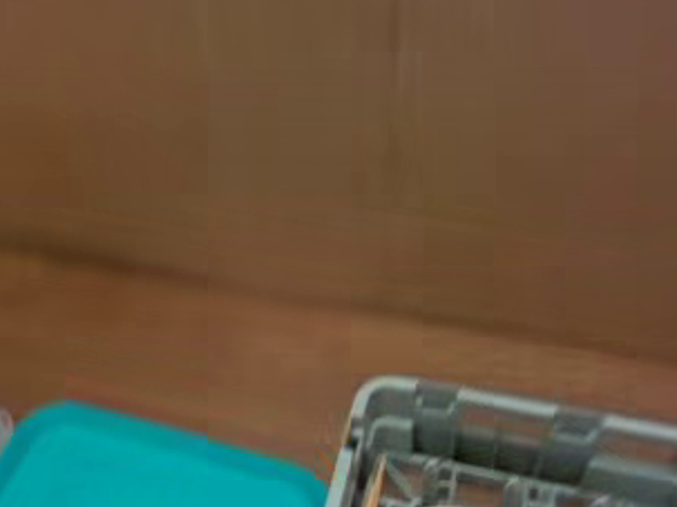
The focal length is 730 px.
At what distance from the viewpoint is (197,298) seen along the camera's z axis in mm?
768

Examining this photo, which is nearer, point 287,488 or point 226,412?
point 287,488

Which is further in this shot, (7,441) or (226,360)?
(226,360)

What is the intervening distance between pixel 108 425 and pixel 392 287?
29.5cm

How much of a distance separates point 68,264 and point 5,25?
29.8 cm

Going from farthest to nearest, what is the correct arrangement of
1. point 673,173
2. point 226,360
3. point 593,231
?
point 226,360 → point 593,231 → point 673,173

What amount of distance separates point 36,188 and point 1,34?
7.29 inches

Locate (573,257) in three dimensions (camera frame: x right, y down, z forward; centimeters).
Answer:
(18.4, 0.5, 62.8)

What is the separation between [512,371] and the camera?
685 millimetres

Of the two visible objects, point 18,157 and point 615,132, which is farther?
point 18,157

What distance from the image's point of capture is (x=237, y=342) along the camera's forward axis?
72.0 centimetres

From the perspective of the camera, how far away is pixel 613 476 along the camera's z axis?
0.547 m

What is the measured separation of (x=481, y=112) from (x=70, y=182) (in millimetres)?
416

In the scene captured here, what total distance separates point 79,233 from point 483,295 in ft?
1.423

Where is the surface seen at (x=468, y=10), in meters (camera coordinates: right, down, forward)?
(0.081, -0.158, 0.508)

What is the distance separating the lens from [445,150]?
0.588m

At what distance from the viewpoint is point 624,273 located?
62.4cm

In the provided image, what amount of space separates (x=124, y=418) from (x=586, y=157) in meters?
0.429

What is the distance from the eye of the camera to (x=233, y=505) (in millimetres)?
582

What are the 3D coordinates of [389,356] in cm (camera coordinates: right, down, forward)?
(4.6, 9.8, 70.3)

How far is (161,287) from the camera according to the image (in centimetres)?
78.3

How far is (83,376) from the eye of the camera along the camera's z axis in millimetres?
692

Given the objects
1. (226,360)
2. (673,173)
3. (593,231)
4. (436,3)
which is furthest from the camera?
(226,360)
